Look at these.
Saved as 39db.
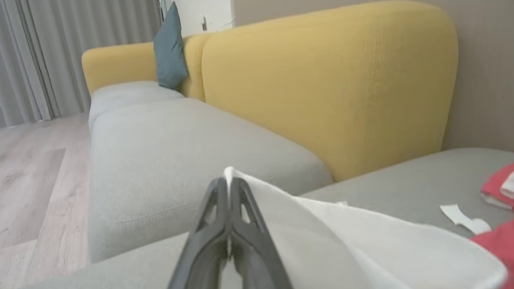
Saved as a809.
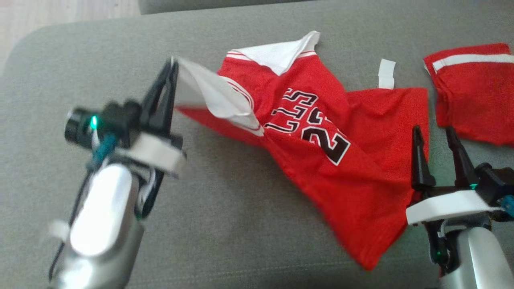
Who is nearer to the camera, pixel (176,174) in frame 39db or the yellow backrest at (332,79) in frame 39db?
pixel (176,174) in frame 39db
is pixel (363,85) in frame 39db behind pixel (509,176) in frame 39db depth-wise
yes
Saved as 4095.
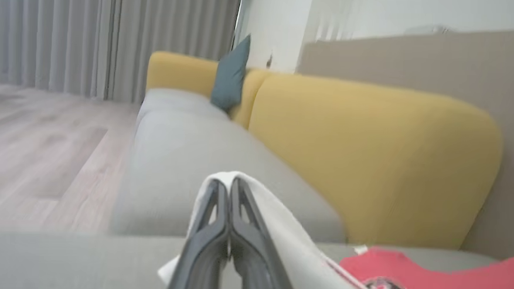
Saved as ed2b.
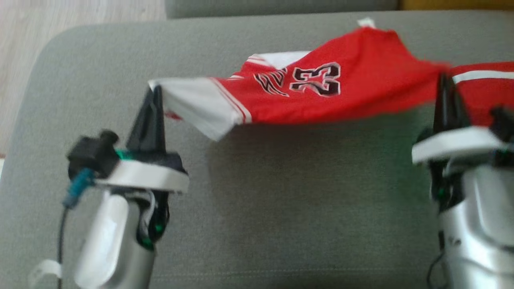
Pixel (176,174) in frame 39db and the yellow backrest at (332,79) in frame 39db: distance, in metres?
0.431
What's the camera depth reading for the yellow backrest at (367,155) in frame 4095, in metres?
0.775
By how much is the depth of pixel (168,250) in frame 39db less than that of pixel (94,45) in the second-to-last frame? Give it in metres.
2.791
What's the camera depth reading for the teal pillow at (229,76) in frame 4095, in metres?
1.921
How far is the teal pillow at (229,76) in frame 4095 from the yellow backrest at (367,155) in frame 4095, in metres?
1.330
